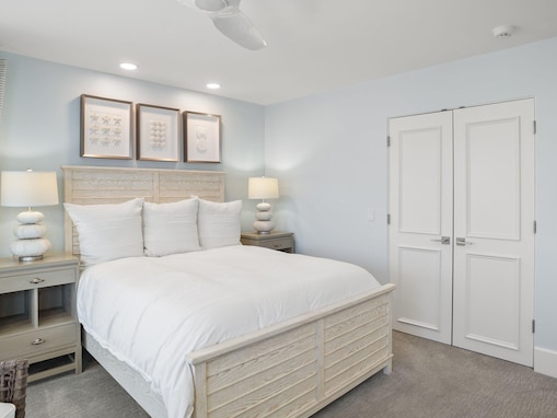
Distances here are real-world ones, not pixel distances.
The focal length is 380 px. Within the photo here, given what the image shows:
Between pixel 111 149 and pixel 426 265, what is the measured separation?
318 cm

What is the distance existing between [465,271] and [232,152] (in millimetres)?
2903

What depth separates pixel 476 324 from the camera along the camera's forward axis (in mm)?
3147

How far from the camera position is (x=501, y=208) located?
2.99 metres

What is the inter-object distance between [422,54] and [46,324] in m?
3.60

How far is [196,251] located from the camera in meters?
3.59

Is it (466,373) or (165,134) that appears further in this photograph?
(165,134)

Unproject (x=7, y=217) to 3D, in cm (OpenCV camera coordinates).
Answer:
(-221, 7, 312)

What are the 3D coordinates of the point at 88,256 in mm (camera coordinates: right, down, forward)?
(-1520, 380, 3048)

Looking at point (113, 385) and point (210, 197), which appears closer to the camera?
point (113, 385)

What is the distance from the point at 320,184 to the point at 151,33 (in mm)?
2363

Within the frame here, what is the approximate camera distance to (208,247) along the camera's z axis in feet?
12.3

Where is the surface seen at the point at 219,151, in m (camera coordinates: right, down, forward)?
(-0.70, -0.68, 4.48)

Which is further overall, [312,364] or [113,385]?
[113,385]

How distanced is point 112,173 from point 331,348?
102 inches

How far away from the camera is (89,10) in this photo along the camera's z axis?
2360mm

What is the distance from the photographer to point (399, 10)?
231 centimetres

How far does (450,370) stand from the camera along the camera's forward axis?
2845 millimetres

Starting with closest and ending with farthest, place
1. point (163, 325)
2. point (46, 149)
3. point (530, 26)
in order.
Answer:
point (163, 325)
point (530, 26)
point (46, 149)

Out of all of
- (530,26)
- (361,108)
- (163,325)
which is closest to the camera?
(163,325)

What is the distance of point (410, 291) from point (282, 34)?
254cm

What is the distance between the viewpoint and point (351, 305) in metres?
2.43

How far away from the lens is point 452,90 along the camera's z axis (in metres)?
3.23
